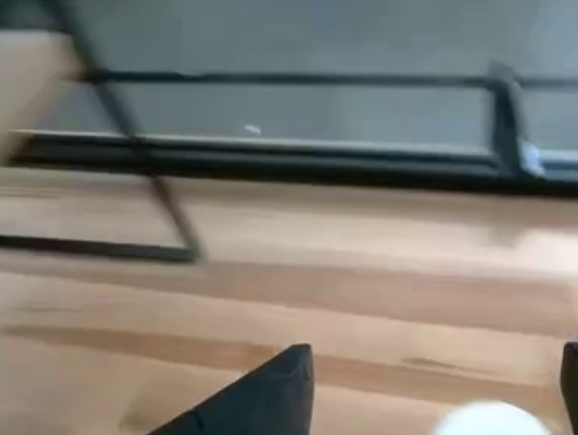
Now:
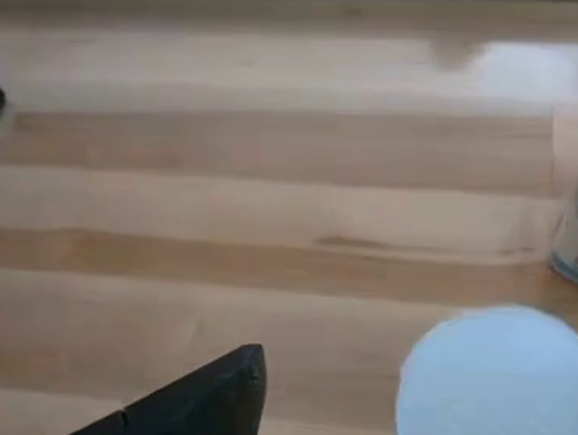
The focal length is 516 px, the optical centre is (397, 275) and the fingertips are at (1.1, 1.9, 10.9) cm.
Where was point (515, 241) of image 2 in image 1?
[542, 369]
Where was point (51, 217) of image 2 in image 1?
[226, 332]
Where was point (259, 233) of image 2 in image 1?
[366, 352]
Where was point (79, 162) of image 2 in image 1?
[248, 297]
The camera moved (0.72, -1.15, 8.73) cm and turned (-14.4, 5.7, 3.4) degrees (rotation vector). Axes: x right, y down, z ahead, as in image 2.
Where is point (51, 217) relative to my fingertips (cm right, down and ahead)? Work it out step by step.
Same point in image 1: (226, 332)
Lens distortion: small
With the camera's turn undone = (226, 332) rotated by (14.4, -5.7, -3.4) degrees = (166, 213)
Parallax in x = 166 - 51 = 115 px
Pixels from centre = 166 - 397 = -231 px
Depth = (focal length * move right - pixels from centre * move ahead) / parallax = (516 * 0.72 - (-231) * 8.73) / 115 = (371.52 - (-2016.63)) / 115 = 2388.15 / 115 = 20.8 cm
Right of the camera ≈ -14.1 cm
Down from the camera ≈ -2.4 cm
Offset = (right, down, depth) - fingertips = (-14.1, -2.4, 20.8) - (1.1, 1.9, 10.9) = (-15.2, -4.3, 9.9) cm
Would closing now pinch that exact spot? no
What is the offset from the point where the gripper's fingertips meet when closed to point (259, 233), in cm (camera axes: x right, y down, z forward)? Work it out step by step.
Same point in image 1: (366, 352)
Lens distortion: small
With the camera's turn undone = (366, 352) rotated by (14.4, -5.7, -3.4) degrees = (315, 225)
Parallax in x = 315 - 259 = 56 px
Pixels from centre = 315 - 397 = -82 px
Depth = (focal length * move right - pixels from centre * move ahead) / parallax = (516 * 0.72 - (-82) * 8.73) / 56 = (371.52 - (-715.86)) / 56 = 1087.38 / 56 = 19.4 cm
Right of the camera = (x - centre x) * depth / focal length = (259 - 397) * 19.4 / 516 = -5.2 cm
Down from the camera = (y - centre y) * depth / focal length = (233 - 275) * 19.4 / 516 = -1.6 cm
Offset = (right, down, depth) - fingertips = (-5.2, -1.6, 19.4) - (1.1, 1.9, 10.9) = (-6.3, -3.5, 8.5) cm
Would closing now pinch that exact spot? no
